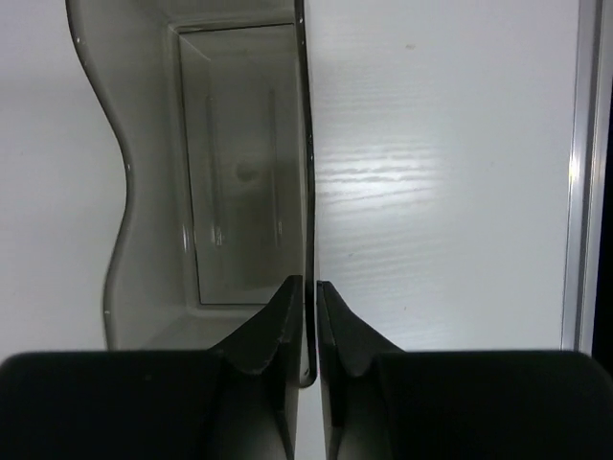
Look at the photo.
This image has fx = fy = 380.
the translucent grey tray @ (230, 163) depth: 197 mm.
the metal rail @ (586, 172) camera distance: 213 mm.
point (209, 57)/point (362, 264) farther from lens: Point (362, 264).
depth of point (56, 172): 194 mm.
